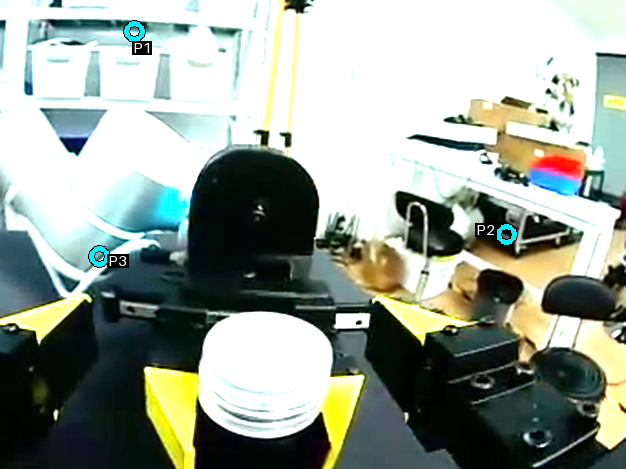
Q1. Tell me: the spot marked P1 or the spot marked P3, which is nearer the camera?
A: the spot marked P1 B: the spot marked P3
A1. B: the spot marked P3

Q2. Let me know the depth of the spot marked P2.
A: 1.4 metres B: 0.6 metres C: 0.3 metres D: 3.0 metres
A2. D: 3.0 metres

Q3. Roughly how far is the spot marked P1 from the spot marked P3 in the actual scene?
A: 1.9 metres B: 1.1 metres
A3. A: 1.9 metres

